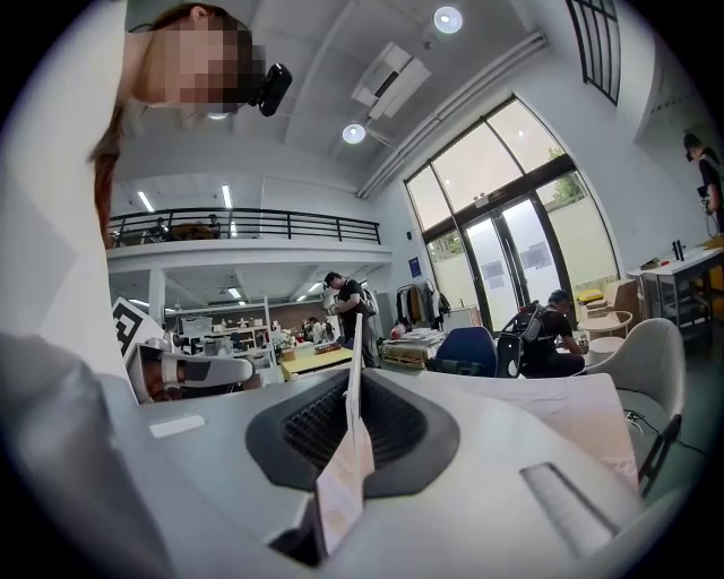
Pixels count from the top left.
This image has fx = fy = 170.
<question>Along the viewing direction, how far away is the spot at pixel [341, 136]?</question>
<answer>3.96 m</answer>
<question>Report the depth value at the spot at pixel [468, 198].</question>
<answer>3.08 m</answer>
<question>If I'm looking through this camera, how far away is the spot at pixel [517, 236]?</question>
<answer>2.40 m</answer>
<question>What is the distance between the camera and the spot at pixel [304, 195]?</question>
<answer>4.27 m</answer>
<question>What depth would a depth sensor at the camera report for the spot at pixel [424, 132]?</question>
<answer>3.01 m</answer>
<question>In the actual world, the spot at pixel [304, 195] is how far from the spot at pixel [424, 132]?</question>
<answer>3.43 m</answer>
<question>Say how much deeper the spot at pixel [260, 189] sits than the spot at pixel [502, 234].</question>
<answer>1.73 m</answer>
